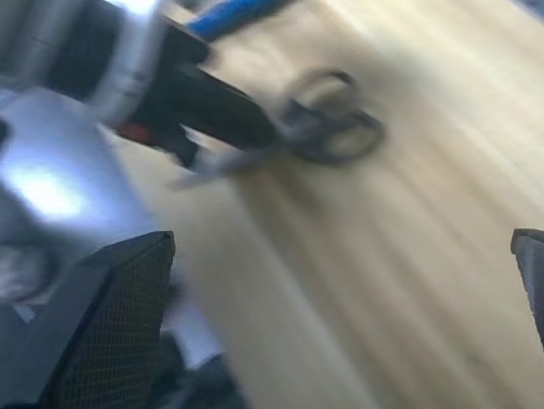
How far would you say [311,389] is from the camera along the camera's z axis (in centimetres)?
27.5

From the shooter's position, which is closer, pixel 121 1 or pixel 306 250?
pixel 121 1

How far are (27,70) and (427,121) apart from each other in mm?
238

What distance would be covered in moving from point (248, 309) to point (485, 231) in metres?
0.15

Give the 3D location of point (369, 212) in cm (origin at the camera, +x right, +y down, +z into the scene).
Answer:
(6.1, 0.5, 31.6)

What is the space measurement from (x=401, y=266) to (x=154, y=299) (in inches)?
8.93

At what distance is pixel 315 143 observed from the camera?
340mm

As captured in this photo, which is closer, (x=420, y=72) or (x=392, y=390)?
(x=392, y=390)

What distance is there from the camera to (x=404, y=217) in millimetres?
309

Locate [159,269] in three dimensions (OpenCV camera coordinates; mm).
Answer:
(-21, 12, 96)

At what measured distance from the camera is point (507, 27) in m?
0.35

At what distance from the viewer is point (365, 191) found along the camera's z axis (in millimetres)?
322

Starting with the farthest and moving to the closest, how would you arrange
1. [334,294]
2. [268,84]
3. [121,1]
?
[268,84] → [334,294] → [121,1]

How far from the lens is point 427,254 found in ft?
0.97

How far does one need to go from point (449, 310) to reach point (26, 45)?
0.25m

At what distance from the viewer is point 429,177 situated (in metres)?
0.32

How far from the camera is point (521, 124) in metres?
0.32

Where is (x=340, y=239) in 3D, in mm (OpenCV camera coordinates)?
(43, 22, 313)

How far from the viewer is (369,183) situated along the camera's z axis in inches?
12.75

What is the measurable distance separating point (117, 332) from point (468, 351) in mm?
241

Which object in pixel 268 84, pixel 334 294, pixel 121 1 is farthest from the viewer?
pixel 268 84
